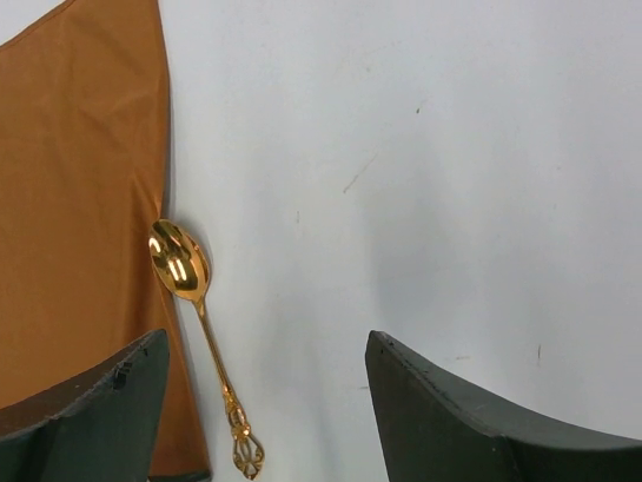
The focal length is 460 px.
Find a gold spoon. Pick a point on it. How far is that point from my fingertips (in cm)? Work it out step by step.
Where the fingertips would meet: pixel (266, 338), depth ≈ 14.9 cm
Gold spoon: pixel (179, 262), depth ≈ 34.7 cm
Ahead = object depth - fingertip depth = 34.7 - 14.9 = 19.8 cm
Right of the fingertips ≈ -6.7 cm
Down from the fingertips ≈ -3.5 cm
Total distance = √(ahead² + right² + down²) = √(19.8² + (-6.7)² + (-3.5)²) = 21.2 cm
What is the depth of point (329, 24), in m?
0.330
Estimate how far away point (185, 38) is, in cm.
38.7
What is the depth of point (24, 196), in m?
0.466
